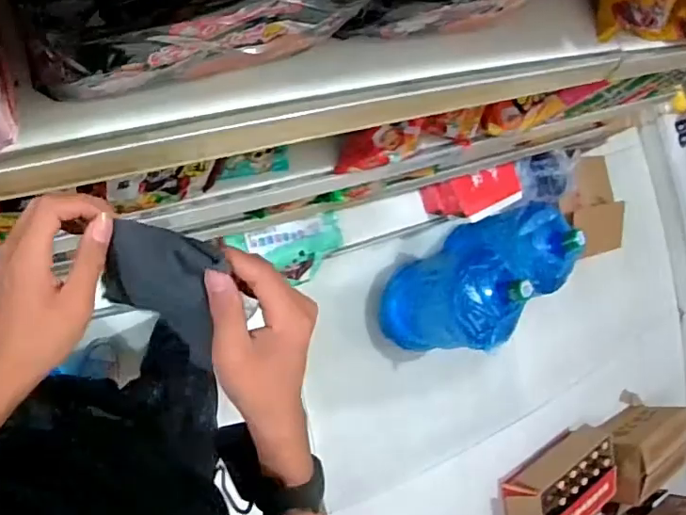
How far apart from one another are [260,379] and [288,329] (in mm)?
39

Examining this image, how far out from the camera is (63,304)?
327mm

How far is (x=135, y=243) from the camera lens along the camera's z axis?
1.151 ft

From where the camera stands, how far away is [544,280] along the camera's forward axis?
1.315m

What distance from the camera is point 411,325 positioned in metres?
1.388

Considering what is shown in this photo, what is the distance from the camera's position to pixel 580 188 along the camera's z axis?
5.201 feet

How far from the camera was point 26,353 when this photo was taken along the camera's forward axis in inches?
12.64

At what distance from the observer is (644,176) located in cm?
174.7

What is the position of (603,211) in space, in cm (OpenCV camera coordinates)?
(79.6, -10.0, 160.5)

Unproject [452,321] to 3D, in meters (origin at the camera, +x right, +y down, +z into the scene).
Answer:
(0.255, 0.148, 1.304)

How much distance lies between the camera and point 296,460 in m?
0.403

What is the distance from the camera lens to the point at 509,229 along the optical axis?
1.323m

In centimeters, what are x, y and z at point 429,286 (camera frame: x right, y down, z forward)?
(20.5, 6.9, 134.8)
